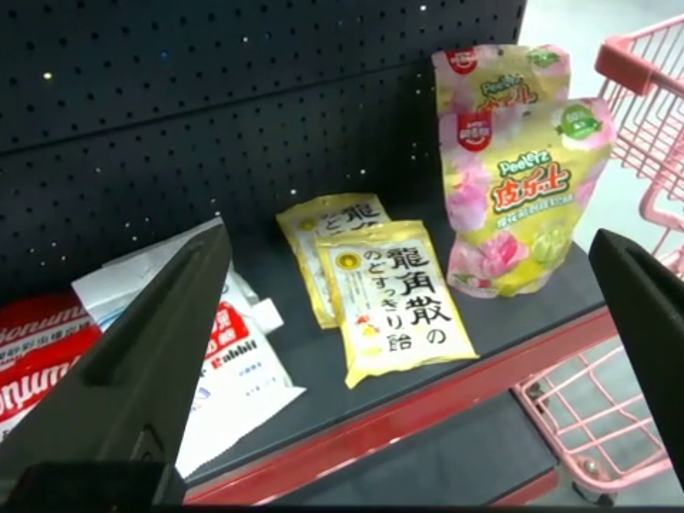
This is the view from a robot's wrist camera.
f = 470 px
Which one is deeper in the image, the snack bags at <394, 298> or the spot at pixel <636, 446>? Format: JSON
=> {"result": "spot at pixel <636, 446>"}
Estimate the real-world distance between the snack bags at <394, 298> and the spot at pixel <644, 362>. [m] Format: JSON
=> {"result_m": 0.389}
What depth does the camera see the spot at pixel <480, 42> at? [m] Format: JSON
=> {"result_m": 0.558}
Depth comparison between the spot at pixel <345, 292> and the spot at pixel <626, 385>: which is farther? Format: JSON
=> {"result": "spot at pixel <626, 385>"}
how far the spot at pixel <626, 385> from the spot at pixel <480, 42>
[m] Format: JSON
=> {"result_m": 0.795}
